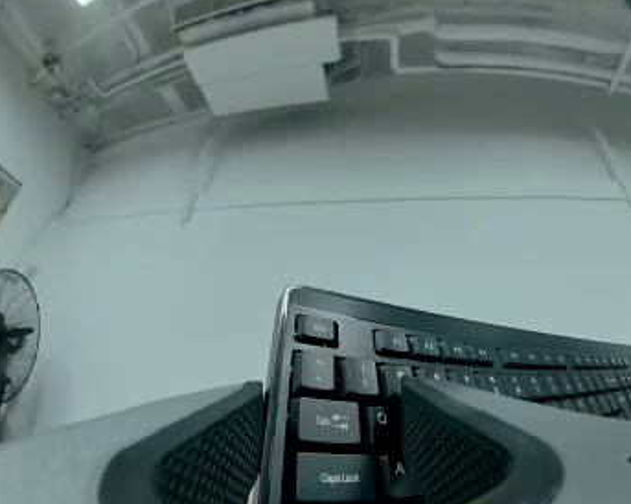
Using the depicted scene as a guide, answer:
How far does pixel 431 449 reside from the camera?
71mm

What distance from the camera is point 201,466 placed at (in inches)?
2.36

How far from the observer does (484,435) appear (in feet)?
0.17

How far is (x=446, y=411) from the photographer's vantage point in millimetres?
67

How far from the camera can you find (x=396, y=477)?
81mm

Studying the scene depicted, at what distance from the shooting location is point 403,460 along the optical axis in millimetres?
85

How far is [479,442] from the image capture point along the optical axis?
5.3 centimetres

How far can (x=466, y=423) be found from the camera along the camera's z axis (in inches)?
2.30

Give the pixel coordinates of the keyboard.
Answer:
(501, 370)
